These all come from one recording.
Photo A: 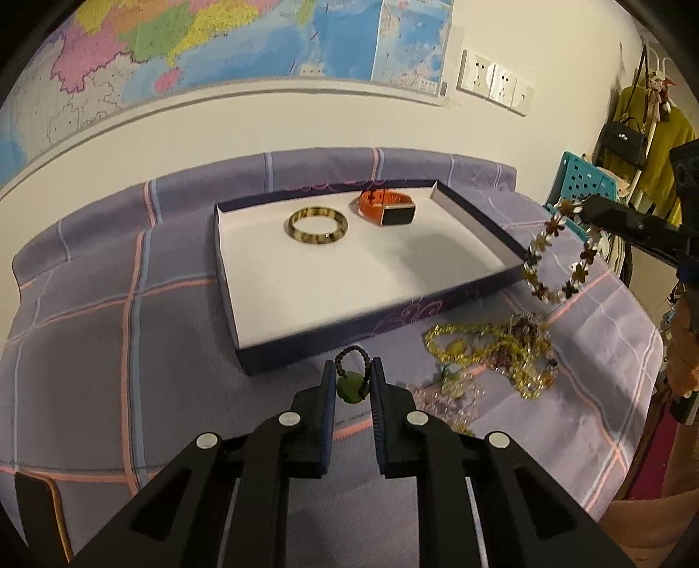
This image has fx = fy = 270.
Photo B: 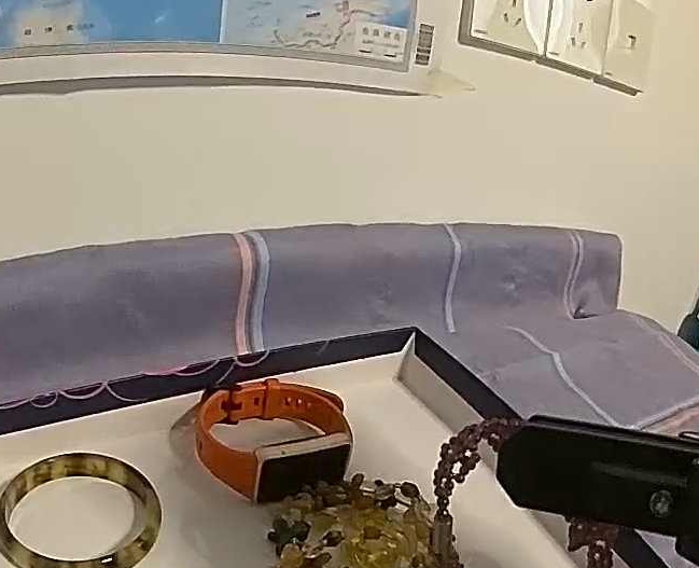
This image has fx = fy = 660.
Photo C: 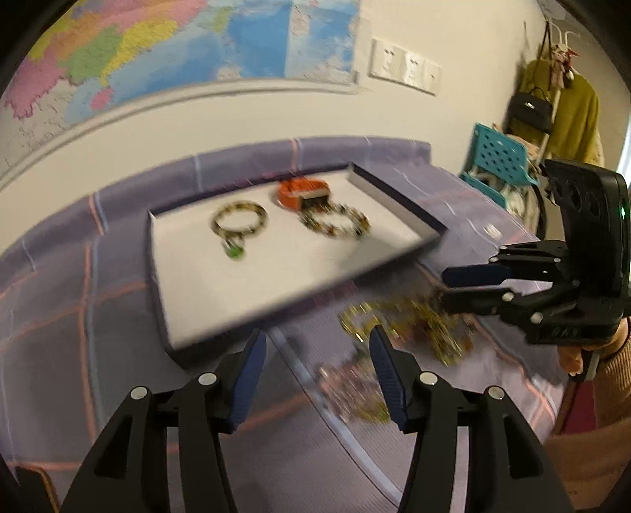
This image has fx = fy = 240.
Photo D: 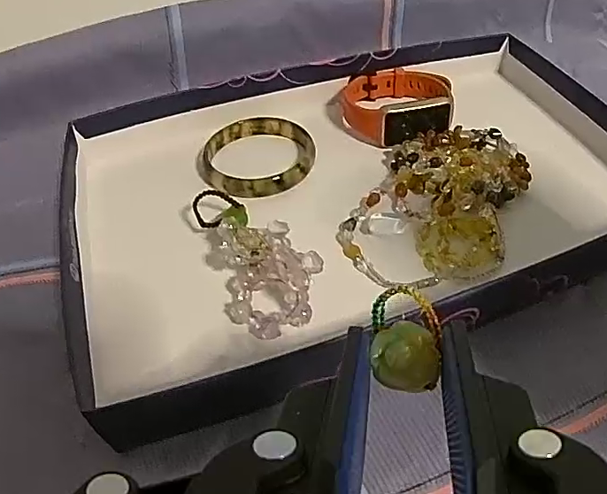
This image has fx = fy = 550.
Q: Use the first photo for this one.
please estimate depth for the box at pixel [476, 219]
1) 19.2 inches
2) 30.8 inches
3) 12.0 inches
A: 3
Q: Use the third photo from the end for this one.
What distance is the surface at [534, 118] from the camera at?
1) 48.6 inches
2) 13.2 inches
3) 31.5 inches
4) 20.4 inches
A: 4
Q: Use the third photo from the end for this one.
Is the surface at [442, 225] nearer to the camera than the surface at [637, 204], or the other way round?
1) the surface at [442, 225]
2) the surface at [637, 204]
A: 1
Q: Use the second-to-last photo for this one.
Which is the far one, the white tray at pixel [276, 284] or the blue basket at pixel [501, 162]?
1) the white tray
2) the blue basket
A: 2
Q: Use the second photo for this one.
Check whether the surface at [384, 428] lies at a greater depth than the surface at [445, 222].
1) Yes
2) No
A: 2
